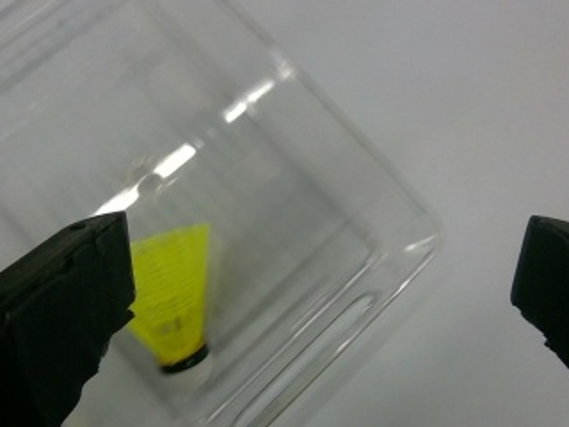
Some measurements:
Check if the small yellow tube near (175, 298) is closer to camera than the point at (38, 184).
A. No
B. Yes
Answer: B.
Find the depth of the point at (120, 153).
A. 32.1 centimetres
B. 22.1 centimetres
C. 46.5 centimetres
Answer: B.
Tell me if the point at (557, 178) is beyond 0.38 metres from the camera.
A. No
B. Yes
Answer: A.
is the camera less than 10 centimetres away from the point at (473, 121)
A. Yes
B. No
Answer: B.
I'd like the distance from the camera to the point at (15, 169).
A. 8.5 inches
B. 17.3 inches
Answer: A.
